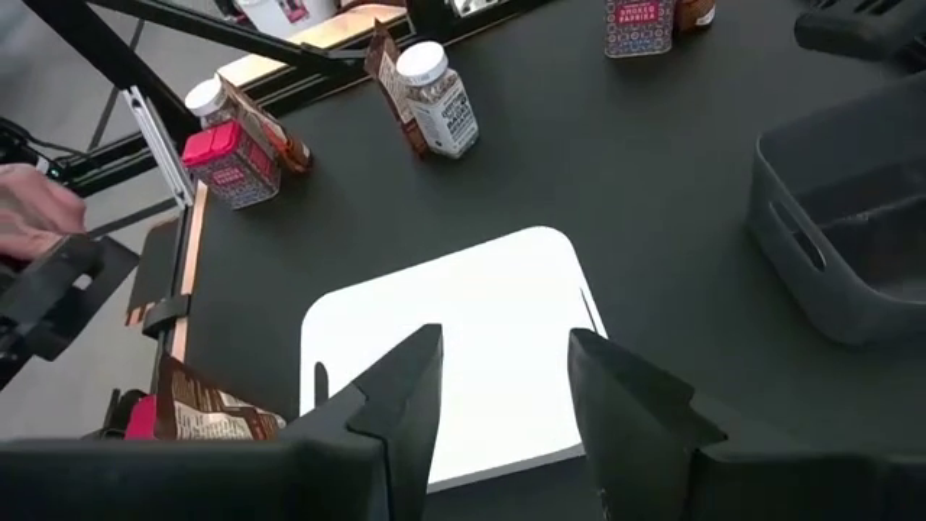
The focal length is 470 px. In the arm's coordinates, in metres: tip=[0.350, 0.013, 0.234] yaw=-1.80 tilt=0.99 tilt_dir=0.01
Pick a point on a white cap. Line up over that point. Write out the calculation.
White cap: at (423, 60)
Spot straight below the gripper: (610, 490)
Error right in the image ≈ -0.095 m
Error up in the image ≈ 0.331 m
Image right, in the arm's axes = (cos(yaw), sin(yaw)) = (cos(-1.80), sin(-1.80)) = (-0.227, -0.974)
Image up, in the arm's axes = (-sin(yaw), cos(yaw)) = (0.974, -0.227)
Move = error right × image right + error up × image up = -0.095 × (-0.227, -0.974) + 0.331 × (0.974, -0.227) = (0.344, 0.017) m
New position = tip + move = (0.350, 0.013) + (0.344, 0.017) = (0.694, 0.030) m
Distance to move = √(0.344² + 0.017²) = 0.344 m
Already lined up (within 0.02 m)? 0.344 ≥ 0.02, so no
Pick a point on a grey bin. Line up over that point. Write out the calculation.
Grey bin: at (837, 194)
Spot straight below the gripper: (610, 490)
Error right in the image ≈ 0.199 m
Error up in the image ≈ 0.194 m
Image right, in the arm's axes = (cos(yaw), sin(yaw)) = (cos(-1.80), sin(-1.80)) = (-0.227, -0.974)
Image up, in the arm's axes = (-sin(yaw), cos(yaw)) = (0.974, -0.227)
Move = error right × image right + error up × image up = 0.199 × (-0.227, -0.974) + 0.194 × (0.974, -0.227) = (0.144, -0.238) m
New position = tip + move = (0.350, 0.013) + (0.144, -0.238) = (0.494, -0.225) m
Distance to move = √(0.144² + (-0.238)²) = 0.278 m
Already lined up (within 0.02 m)? 0.278 ≥ 0.02, so no
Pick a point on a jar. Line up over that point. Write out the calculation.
Jar: at (439, 100)
Spot straight below the gripper: (610, 490)
Error right in the image ≈ -0.092 m
Error up in the image ≈ 0.313 m
Image right, in the arm's axes = (cos(yaw), sin(yaw)) = (cos(-1.80), sin(-1.80)) = (-0.227, -0.974)
Image up, in the arm's axes = (-sin(yaw), cos(yaw)) = (0.974, -0.227)
Move = error right × image right + error up × image up = -0.092 × (-0.227, -0.974) + 0.313 × (0.974, -0.227) = (0.326, 0.019) m
New position = tip + move = (0.350, 0.013) + (0.326, 0.019) = (0.676, 0.032) m
Distance to move = √(0.326² + 0.019²) = 0.327 m
Already lined up (within 0.02 m)? 0.327 ≥ 0.02, so no
